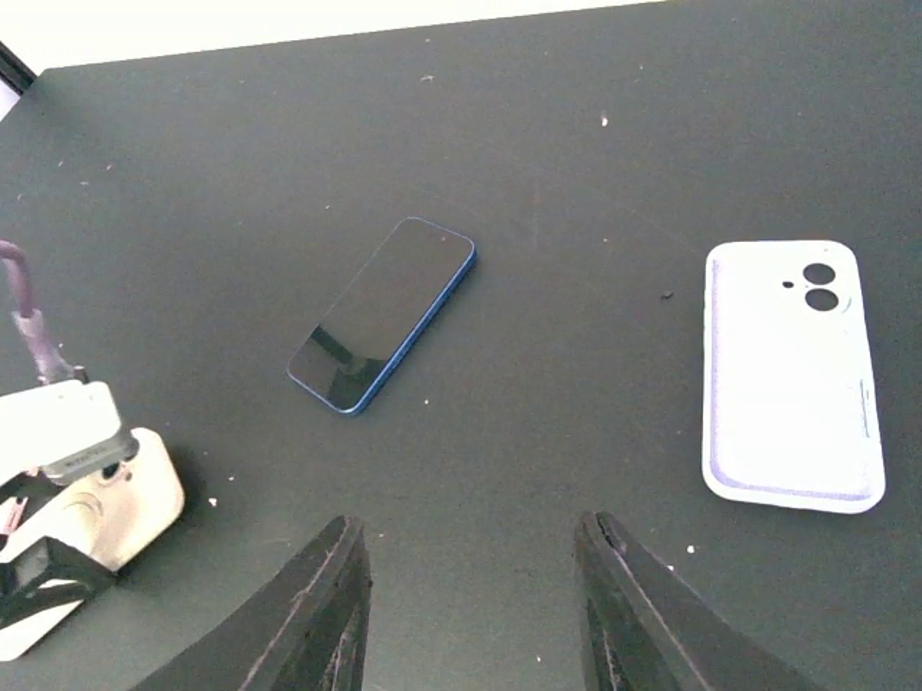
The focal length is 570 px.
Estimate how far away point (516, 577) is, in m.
0.287
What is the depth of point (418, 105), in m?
0.493
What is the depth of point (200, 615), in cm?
32.8
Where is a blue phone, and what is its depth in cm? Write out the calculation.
Position in the image: (350, 353)
Endpoints: (318, 396), (445, 229)
Size in pixels = √((445 − 318)² + (396 − 229)²) = 210 px
Actual size ≈ 14.7 cm
Depth = focal length × actual size ÷ size in pixels = 570 × 14.7 ÷ 210 = 39.9 cm
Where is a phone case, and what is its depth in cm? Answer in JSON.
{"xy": [793, 435], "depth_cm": 27.7}
